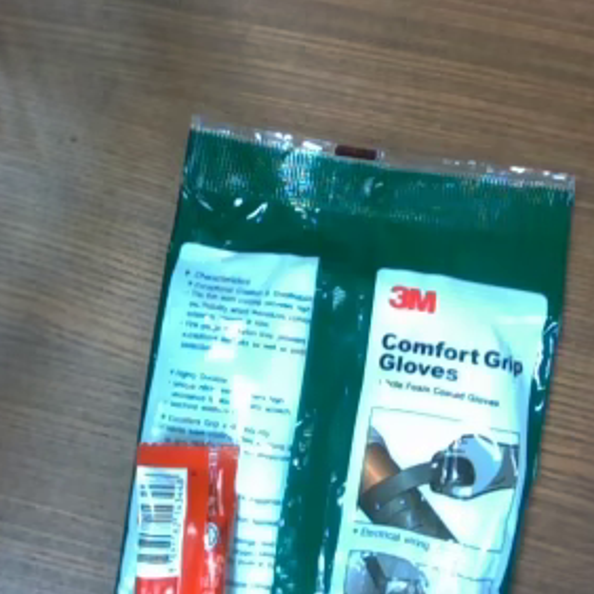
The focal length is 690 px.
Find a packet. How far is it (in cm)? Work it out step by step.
Position in the image: (369, 262)
Edge pixels: (152, 364), (542, 421)
Apparent size = sqrt((542 - 152)^2 + (421 - 364)^2) = 394 px
True size: about 13.5 cm
Depth = focal length * true size / apparent size = 690 * 13.5 / 394 = 23.6 cm
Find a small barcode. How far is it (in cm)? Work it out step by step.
Position in the image: (159, 489)
Edge pixels: (161, 468), (161, 576)
Apparent size = 576 - 468 = 108 px
True size: about 3.2 cm
Depth = focal length * true size / apparent size = 690 * 3.2 / 108 = 20.4 cm
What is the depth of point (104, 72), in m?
0.26
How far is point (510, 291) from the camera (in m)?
0.23
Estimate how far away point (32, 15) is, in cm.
26.9
